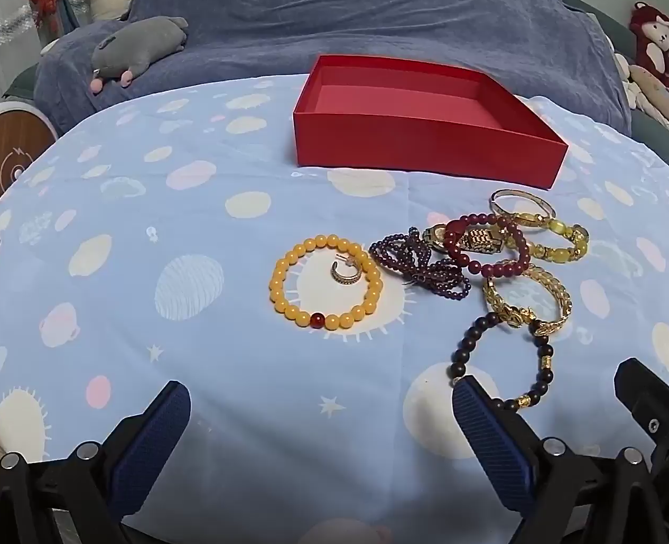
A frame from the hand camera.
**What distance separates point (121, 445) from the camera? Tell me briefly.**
The depth is 6.3 centimeters.

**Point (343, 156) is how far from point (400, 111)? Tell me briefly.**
That's roughly 15.5 centimeters.

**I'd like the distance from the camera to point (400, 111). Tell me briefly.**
35.1 centimeters.

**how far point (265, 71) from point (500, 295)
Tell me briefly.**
The distance is about 90.7 centimeters.

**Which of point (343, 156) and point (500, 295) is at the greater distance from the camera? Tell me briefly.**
Point (343, 156), it's more distant.

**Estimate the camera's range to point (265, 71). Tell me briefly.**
79.6 centimeters.

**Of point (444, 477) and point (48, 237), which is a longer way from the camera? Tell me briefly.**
point (48, 237)

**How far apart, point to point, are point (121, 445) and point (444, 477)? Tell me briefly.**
approx 12.3 centimeters

